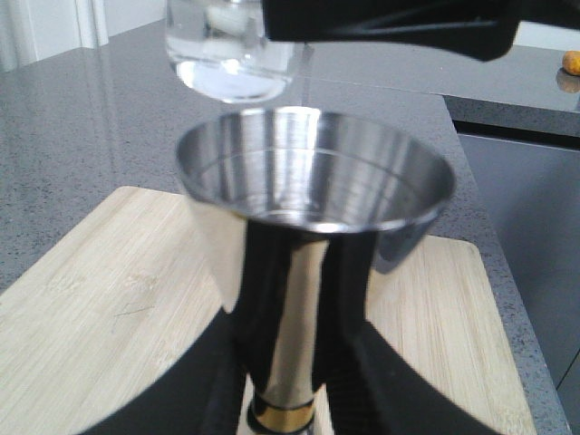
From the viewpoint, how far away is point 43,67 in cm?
66.7

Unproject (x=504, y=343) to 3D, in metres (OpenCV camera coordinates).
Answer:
(0.119, 0.080, 0.250)

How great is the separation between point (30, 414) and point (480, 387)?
0.679 feet

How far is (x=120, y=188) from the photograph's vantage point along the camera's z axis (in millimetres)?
355

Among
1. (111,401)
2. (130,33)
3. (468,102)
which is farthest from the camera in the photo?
(130,33)

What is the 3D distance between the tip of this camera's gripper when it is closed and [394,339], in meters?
0.148

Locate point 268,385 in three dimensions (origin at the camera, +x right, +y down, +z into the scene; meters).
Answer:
(-0.004, 0.038, 0.091)

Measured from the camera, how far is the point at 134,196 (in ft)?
1.140

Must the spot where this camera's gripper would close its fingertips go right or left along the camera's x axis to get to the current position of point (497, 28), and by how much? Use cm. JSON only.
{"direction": "right", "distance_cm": 6.0}

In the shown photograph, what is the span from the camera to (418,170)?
0.274 ft

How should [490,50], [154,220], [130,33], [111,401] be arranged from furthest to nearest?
[130,33] → [154,220] → [111,401] → [490,50]

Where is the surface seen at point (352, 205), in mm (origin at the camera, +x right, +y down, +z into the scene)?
(13, 1, 95)

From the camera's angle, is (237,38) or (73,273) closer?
(237,38)

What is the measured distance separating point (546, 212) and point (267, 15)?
0.811 m

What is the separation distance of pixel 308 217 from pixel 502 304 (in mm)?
258

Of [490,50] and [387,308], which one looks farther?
[387,308]

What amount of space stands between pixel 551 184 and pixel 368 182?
2.603 ft

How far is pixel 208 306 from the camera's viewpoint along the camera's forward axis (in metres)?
0.253

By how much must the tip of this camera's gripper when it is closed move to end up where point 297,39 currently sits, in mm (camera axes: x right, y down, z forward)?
(2, -78, 9)

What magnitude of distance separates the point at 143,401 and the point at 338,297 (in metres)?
0.034

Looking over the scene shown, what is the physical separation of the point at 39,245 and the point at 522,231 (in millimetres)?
778

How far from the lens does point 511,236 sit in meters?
0.826

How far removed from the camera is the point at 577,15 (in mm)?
129

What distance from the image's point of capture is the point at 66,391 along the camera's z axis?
202 millimetres

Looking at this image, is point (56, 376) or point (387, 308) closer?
point (56, 376)

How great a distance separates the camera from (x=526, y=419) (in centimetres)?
21.0

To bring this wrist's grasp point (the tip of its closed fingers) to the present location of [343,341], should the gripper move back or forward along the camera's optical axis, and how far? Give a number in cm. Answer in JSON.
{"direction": "back", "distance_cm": 3.2}
